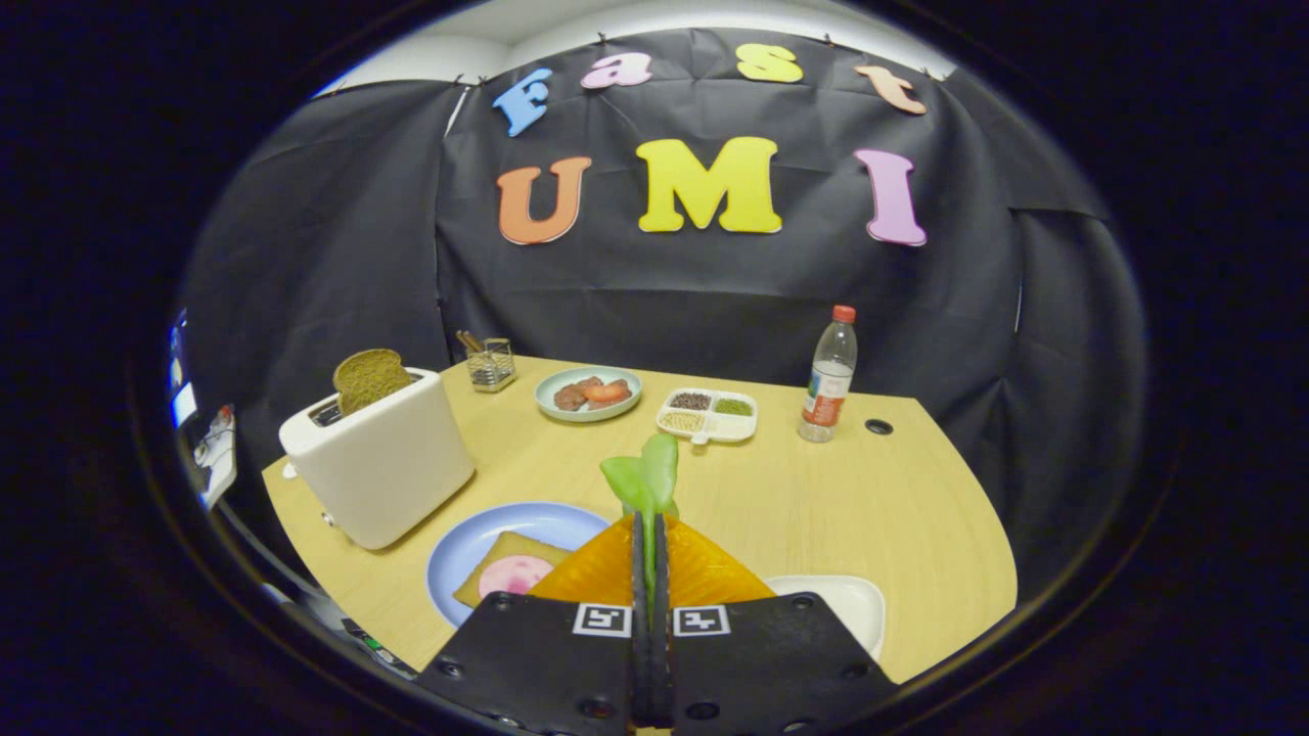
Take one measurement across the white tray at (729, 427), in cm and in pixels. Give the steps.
Actual size ≈ 16.8 cm
Edge pixels: (658, 410), (756, 424)
Size in pixels = √((756 - 658)² + (424 - 410)²) = 99 px
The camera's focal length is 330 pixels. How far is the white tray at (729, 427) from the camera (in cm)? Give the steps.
Distance from the camera = focal length × actual size / size in pixels = 330 × 16.8 / 99 = 56.0 cm
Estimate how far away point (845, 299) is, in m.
0.699
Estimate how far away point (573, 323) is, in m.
0.912
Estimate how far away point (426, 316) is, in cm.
90.8
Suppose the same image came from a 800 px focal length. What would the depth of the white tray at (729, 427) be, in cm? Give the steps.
Distance from the camera = focal length × actual size / size in pixels = 800 × 16.8 / 99 = 135.8 cm
